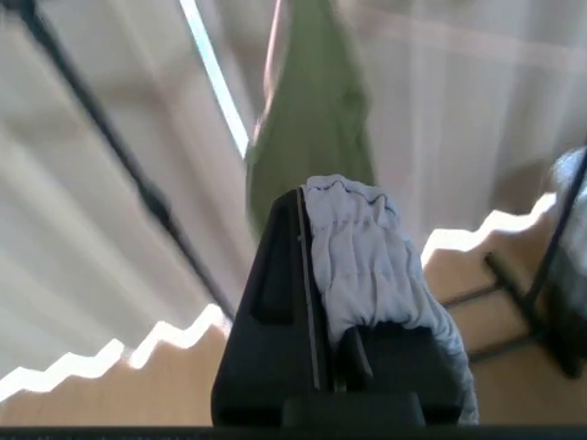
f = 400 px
estimated 3D distance, the spot at pixel x=26, y=72 to the spot at pixel x=213, y=186 (centimetres):
39.0
measured distance the spot at pixel x=186, y=307 to the spot at pixel x=489, y=333 (centimetres):
86.6
farthest of the spot at pixel x=489, y=333 and the spot at pixel x=213, y=186:
spot at pixel x=489, y=333
depth to the spot at pixel x=26, y=72 (centimetres):
59.9
true distance the spot at pixel x=581, y=329 to the spot at pixel x=116, y=245 (centimetres):
114.1
camera range to the spot at pixel x=487, y=324 (centimetres):
113.9
the spot at pixel x=186, y=307 or the spot at pixel x=116, y=245 in front:
spot at pixel x=116, y=245
